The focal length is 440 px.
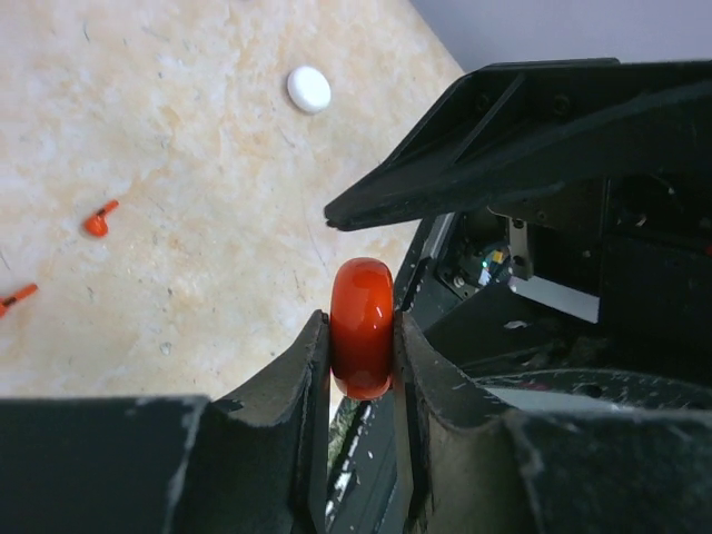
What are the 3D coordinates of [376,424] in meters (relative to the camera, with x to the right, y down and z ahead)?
(0.015, 0.157, 0.434)

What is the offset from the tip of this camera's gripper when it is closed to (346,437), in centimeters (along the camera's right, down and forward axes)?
(-1.6, 14.5, 26.8)

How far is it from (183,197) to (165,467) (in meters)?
0.363

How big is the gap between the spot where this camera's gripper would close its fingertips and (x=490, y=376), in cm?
5.1

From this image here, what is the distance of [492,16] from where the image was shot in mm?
654

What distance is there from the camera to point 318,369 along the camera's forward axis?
10.5 cm

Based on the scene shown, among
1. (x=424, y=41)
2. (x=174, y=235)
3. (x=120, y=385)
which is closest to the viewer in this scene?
(x=120, y=385)

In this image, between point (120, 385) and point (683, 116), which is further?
point (120, 385)

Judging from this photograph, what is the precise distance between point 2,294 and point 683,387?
0.363m

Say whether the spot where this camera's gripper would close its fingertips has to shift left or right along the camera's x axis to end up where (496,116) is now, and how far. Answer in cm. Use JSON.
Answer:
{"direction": "right", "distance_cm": 4.2}

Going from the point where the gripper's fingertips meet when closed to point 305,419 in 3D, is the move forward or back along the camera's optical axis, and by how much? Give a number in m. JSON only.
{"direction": "back", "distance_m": 0.065}

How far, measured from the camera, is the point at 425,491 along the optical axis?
0.072 metres

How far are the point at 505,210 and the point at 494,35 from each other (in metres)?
0.615

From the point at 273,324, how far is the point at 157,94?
22.2 cm

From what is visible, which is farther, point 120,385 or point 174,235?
point 174,235

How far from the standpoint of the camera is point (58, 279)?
296 millimetres

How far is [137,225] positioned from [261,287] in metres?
0.113

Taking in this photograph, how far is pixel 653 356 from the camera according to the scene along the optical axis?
151mm

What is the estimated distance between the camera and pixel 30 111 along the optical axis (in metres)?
0.307

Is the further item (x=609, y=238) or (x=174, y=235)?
(x=174, y=235)

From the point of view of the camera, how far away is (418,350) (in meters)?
0.108

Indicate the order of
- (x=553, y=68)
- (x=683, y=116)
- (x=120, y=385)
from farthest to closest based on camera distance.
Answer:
(x=120, y=385), (x=553, y=68), (x=683, y=116)

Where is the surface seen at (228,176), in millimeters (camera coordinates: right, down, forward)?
(-121, -83, 393)

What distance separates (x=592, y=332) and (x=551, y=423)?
0.153 metres

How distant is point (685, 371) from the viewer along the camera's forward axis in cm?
14.3

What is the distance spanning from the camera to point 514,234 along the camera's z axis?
19.1cm

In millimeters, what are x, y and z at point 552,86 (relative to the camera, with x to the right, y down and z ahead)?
(60, -57, 135)
